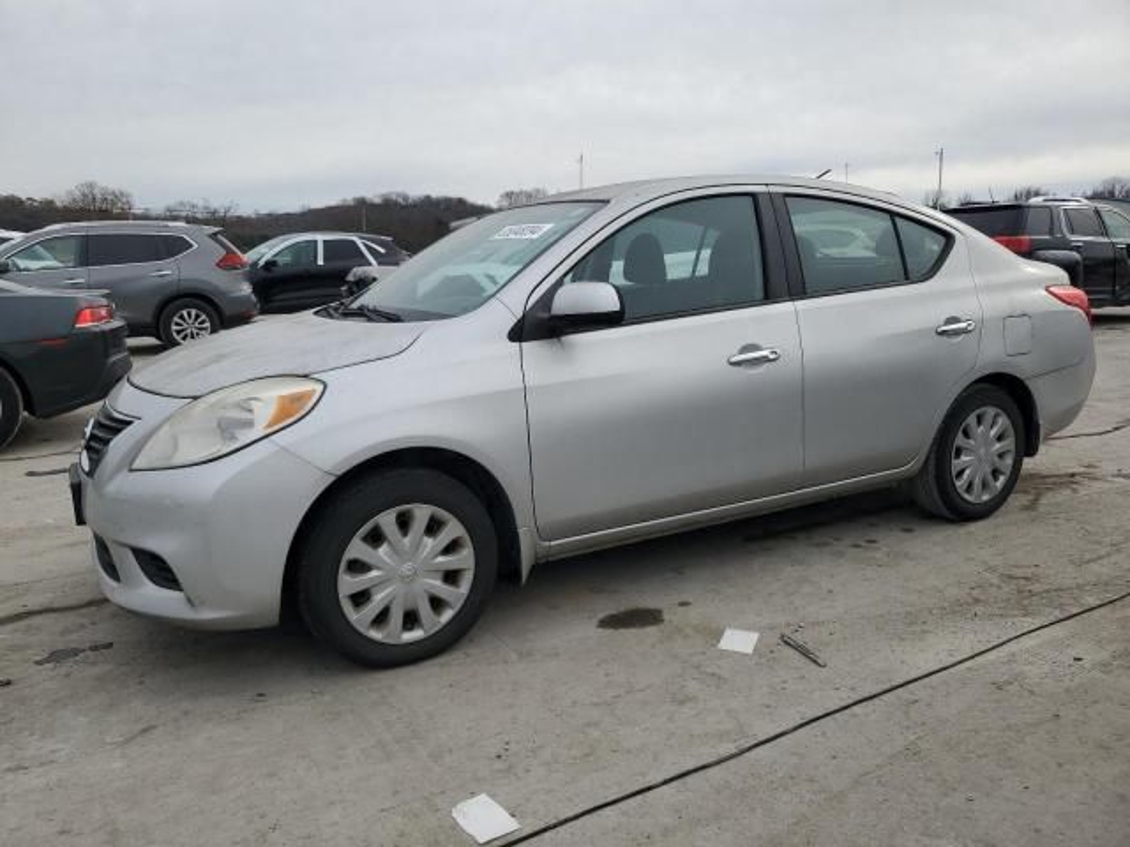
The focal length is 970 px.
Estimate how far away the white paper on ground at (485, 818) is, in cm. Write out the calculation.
Opposite edges: (451, 811), (519, 827)
Real span ~ 17.6 cm
Span in the image = sqrt((519 - 451)**2 + (827 - 811)**2) = 70 px
Depth = focal length * real span / span in the image = 970 * 17.6 / 70 = 243.9 cm
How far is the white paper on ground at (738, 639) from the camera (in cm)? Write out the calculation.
Opposite edges: (720, 637), (757, 644)
Real span ~ 12.9 cm
Span in the image = sqrt((757 - 720)**2 + (644 - 637)**2) = 38 px
Depth = focal length * real span / span in the image = 970 * 12.9 / 38 = 329.3 cm
